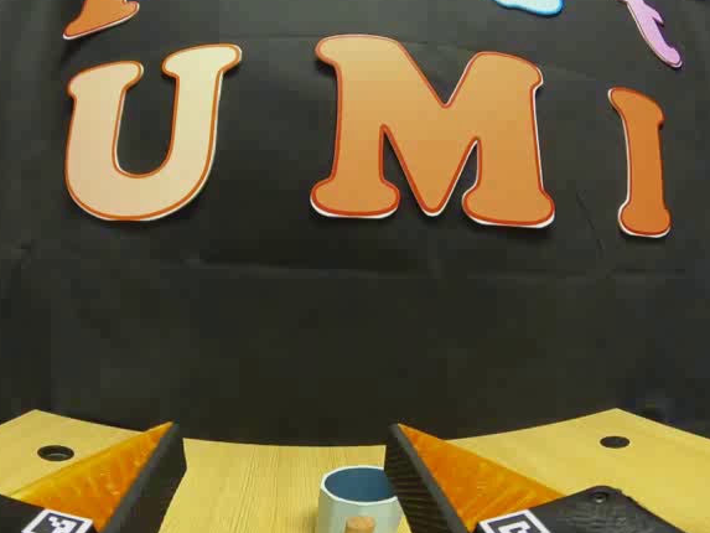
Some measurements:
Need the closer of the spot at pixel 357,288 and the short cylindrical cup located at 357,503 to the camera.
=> the short cylindrical cup located at 357,503
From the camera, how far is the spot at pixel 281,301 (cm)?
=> 53.5 centimeters
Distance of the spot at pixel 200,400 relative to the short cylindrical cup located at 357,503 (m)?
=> 0.341 meters
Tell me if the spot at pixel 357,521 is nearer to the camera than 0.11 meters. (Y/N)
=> N
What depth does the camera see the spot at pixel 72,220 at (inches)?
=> 19.5 inches
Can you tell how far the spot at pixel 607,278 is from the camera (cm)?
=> 56.2 centimeters
